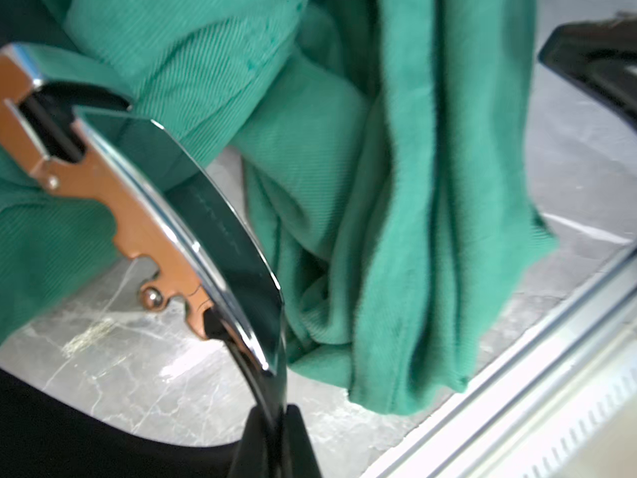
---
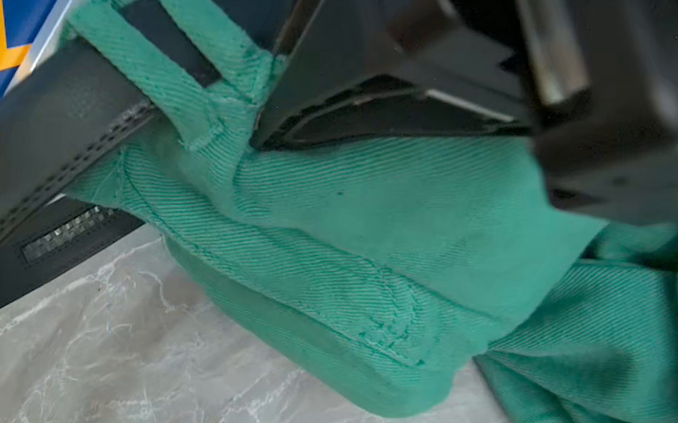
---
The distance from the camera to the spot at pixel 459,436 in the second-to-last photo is 0.26 m.
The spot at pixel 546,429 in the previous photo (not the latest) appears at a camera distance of 0.29 m.
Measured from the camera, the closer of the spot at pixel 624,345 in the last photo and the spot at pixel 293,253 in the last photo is the spot at pixel 293,253 in the last photo.
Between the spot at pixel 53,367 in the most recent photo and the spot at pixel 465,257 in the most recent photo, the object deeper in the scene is the spot at pixel 53,367 in the most recent photo.
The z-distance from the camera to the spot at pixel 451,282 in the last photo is 0.19 m.
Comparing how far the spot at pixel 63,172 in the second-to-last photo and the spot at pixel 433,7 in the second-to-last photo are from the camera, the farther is the spot at pixel 433,7 in the second-to-last photo.
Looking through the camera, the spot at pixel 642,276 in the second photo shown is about 0.26 m away.
